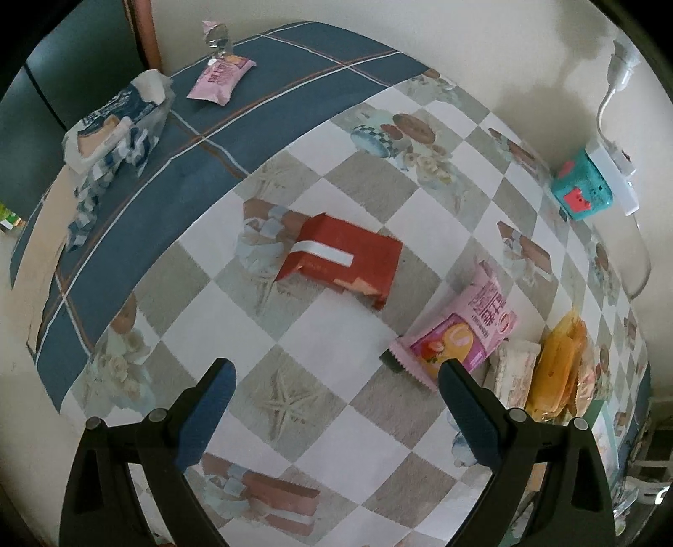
**Point (422,124) is how far from the camera? (in inches) Leave out the unit.**
9.6

**Would you say point (174,422) or point (432,247) is farther from the camera?**
point (432,247)

**What's the camera depth reading for point (351,168)? (in inches) Leave out the unit.**
8.4

**Tell me the distance between the camera and point (174,467). (in inches) Leave out the unit.**
1.8

**camera to point (405,145) distance pls
(in inches) Leave out the unit.**
9.1

**For this image, determine the depth of point (276,102). (in inches) Leave out the unit.**
8.8

